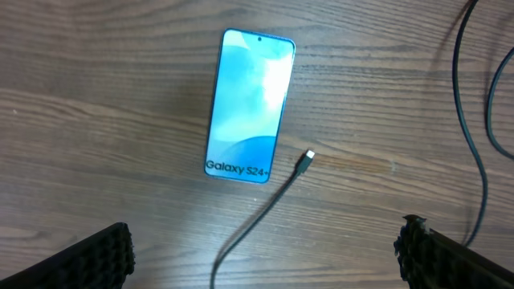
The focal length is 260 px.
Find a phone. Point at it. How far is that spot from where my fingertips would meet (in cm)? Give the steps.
Where the fingertips would meet: pixel (255, 237), depth ~ 9.5 cm
Phone: pixel (255, 53), depth ~ 26.4 cm
Ahead = object depth - fingertip depth = 26.4 - 9.5 = 16.9 cm
Right of the fingertips ~ -0.1 cm
Down from the fingertips ~ -12.6 cm
Distance = sqrt(ahead**2 + right**2 + down**2) = sqrt(16.9**2 + (-0.1)**2 + (-12.6)**2) = 21.1 cm
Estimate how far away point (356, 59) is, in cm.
28.0
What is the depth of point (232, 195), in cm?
30.8
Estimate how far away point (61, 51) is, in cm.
26.0
